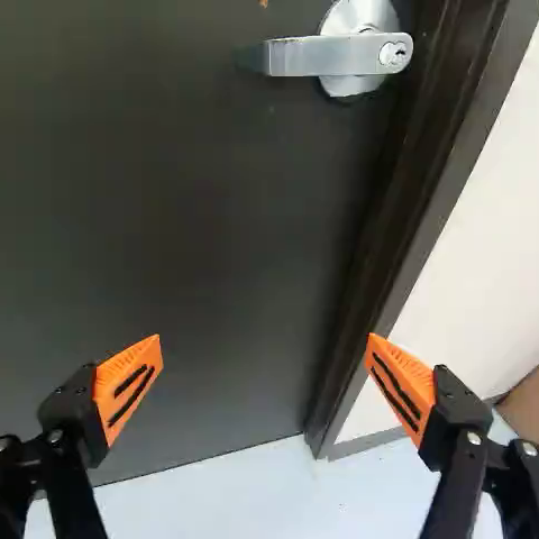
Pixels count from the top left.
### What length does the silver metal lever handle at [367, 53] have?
15.1 cm

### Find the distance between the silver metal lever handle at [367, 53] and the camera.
21.0 cm

